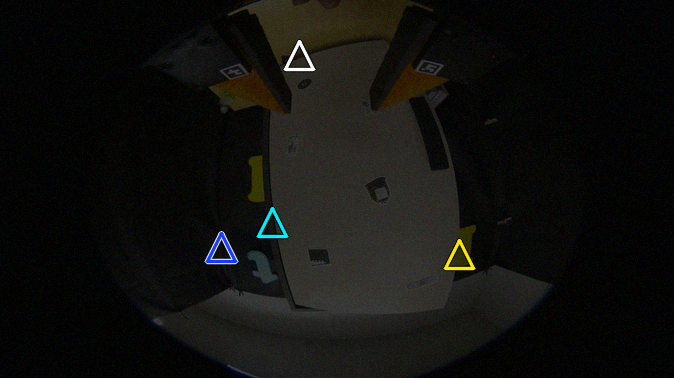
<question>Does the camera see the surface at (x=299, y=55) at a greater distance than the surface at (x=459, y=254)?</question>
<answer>no</answer>
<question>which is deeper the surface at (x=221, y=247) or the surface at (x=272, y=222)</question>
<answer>surface at (x=221, y=247)</answer>
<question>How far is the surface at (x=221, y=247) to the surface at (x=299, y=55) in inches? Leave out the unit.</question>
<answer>47.0</answer>
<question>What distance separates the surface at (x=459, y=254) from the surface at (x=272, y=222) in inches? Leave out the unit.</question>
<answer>37.3</answer>
